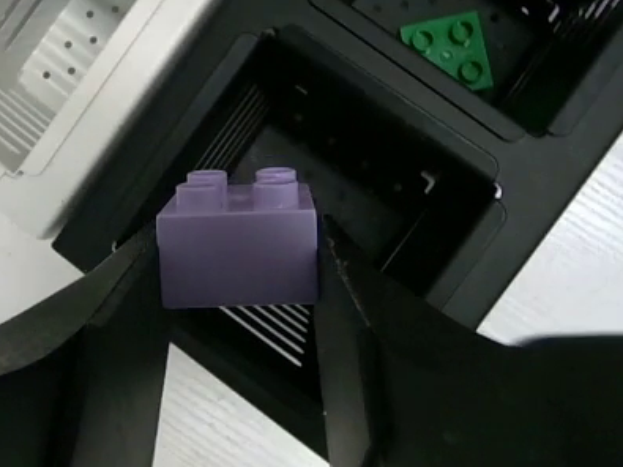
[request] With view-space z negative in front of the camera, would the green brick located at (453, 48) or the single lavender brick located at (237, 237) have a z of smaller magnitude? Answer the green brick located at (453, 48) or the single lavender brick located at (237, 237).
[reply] the single lavender brick
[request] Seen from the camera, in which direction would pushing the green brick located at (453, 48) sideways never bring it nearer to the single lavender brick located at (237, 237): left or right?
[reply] right
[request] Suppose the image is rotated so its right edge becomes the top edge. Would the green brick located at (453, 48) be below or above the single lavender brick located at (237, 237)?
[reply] above
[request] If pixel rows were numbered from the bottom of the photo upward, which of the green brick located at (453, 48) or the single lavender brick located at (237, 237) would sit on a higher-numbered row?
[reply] the green brick
